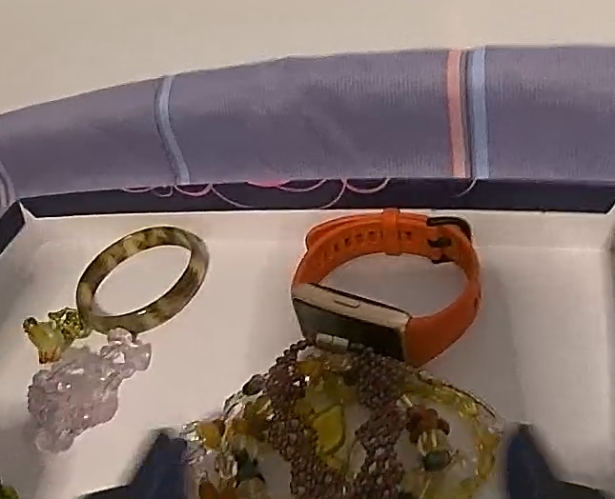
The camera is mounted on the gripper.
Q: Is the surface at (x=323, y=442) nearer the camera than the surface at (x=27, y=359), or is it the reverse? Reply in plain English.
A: Checking the surface at (x=323, y=442) against the surface at (x=27, y=359), the one with less depth is the surface at (x=323, y=442).
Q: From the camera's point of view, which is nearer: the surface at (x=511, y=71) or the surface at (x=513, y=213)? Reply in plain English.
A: Of the surface at (x=511, y=71) and the surface at (x=513, y=213), the one in front from the camera's view is the surface at (x=513, y=213).
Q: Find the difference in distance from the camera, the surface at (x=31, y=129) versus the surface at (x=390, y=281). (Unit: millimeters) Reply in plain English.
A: The camera's distance to the surface at (x=31, y=129) is greater than its distance to the surface at (x=390, y=281) by 151 mm.
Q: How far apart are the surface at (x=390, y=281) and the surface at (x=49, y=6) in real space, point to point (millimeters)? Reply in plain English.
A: Taking depth into account, the surface at (x=390, y=281) and the surface at (x=49, y=6) are 279 mm apart.
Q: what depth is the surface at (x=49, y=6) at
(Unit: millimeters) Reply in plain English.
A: The camera sees the surface at (x=49, y=6) at a depth of 325 mm.
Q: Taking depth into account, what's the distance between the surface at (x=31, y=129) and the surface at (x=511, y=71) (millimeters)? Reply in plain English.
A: The direct distance between the surface at (x=31, y=129) and the surface at (x=511, y=71) works out to 308 mm.
